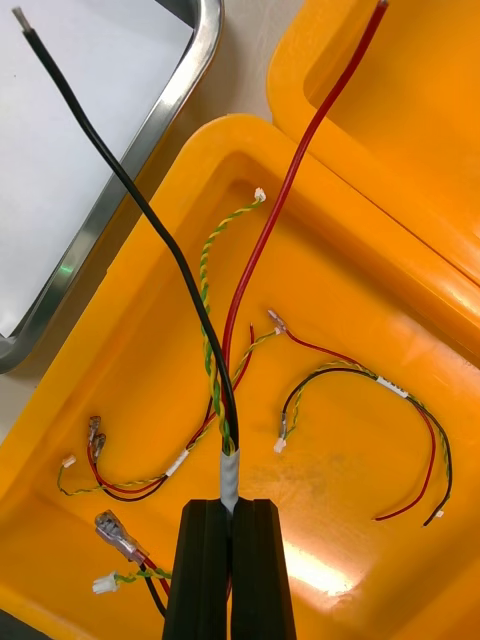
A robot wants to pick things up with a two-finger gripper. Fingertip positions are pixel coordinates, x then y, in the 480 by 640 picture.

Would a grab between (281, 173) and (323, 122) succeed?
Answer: No

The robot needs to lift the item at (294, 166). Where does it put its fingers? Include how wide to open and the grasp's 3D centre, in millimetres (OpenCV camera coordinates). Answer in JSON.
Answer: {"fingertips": [[274, 133], [329, 163]], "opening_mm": 25, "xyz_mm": [29, -70, 160]}

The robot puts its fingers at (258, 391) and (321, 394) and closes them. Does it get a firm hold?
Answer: No

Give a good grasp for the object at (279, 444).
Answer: [[253, 425], [310, 435]]

